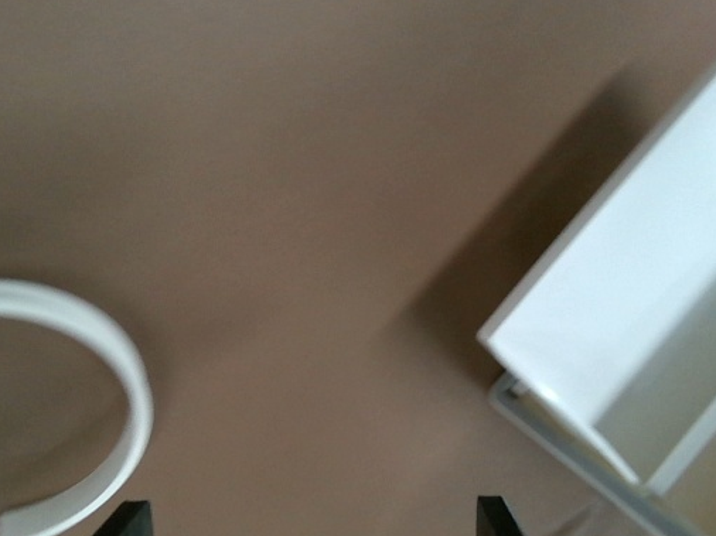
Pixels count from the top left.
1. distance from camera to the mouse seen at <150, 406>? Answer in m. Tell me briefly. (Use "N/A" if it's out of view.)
N/A
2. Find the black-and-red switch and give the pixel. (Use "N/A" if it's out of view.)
N/A
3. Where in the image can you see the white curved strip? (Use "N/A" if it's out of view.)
<140, 408>
